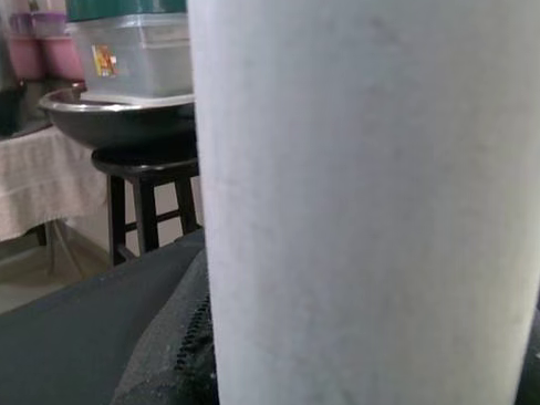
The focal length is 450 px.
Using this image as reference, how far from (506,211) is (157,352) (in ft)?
0.160

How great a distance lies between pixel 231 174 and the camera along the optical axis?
0.052 meters

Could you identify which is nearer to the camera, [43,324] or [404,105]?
[404,105]

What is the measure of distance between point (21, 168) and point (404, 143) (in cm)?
81.0

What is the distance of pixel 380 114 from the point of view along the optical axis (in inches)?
1.73

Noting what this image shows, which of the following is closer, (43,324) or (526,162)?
(526,162)

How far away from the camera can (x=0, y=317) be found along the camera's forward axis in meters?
0.382

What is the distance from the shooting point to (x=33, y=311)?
387mm

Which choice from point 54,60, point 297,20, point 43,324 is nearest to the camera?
point 297,20

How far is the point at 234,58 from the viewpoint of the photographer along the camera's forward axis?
47 mm

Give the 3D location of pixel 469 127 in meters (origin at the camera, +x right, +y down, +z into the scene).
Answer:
(0.020, -0.008, 0.044)

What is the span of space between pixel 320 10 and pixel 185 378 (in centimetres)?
4.8

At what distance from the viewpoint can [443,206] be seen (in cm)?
4.8

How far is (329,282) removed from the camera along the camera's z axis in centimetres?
5.2

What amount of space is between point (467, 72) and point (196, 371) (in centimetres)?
5.0

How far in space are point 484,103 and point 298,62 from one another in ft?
0.062

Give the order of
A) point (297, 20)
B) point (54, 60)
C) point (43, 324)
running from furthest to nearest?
point (54, 60) → point (43, 324) → point (297, 20)

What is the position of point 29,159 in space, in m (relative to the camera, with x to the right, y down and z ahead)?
(-0.389, -0.070, 0.744)

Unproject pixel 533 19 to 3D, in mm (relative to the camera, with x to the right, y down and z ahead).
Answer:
(25, -17, 41)

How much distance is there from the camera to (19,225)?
0.756m

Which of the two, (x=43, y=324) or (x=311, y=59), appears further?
(x=43, y=324)

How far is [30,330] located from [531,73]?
403 mm

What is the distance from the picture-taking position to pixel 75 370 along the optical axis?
1.067 ft
